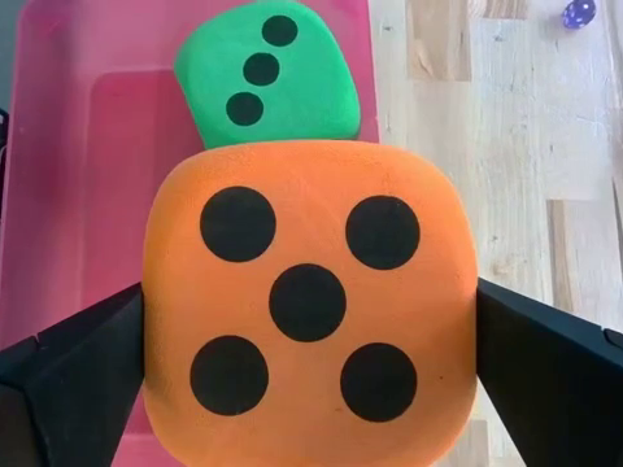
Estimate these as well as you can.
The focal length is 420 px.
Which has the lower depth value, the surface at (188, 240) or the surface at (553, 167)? The surface at (188, 240).
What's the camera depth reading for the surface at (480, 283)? Approx. 10.4 centimetres.
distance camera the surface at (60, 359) Approx. 6.3 centimetres.
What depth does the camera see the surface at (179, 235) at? Approx. 9.5 centimetres.
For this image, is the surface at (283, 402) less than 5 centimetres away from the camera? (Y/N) N.
